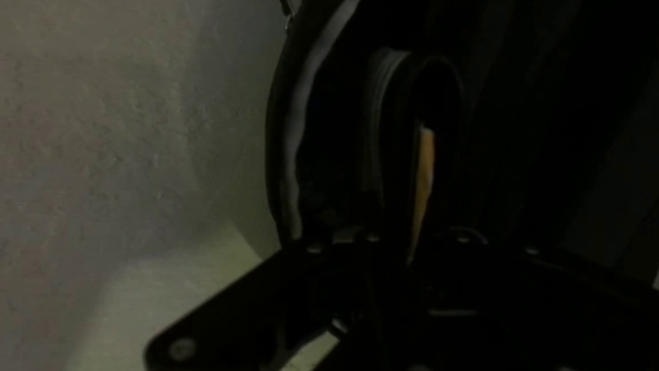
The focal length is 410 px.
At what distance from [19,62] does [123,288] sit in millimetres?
108

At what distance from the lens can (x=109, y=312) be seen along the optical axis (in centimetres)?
16.8

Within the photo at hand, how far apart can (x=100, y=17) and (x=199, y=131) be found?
72 mm

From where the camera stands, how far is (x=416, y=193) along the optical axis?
0.482 ft

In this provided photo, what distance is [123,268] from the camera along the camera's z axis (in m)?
0.175

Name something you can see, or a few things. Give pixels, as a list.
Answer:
- wallet [389,96]

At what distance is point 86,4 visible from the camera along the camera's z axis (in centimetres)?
20.0

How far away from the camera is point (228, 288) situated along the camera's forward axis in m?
0.101

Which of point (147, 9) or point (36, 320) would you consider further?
point (147, 9)

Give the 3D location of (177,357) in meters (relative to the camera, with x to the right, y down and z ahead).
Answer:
(-0.030, 0.033, 0.079)

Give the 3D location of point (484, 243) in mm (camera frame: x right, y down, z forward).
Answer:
(47, 18, 127)

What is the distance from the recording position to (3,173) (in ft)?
0.531

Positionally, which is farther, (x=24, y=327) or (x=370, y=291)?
(x=24, y=327)

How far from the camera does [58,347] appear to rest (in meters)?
0.155

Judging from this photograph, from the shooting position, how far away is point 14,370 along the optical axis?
0.480 feet

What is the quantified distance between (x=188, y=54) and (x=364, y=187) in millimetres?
129

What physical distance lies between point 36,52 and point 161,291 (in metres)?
0.120

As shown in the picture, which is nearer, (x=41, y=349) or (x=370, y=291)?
(x=370, y=291)
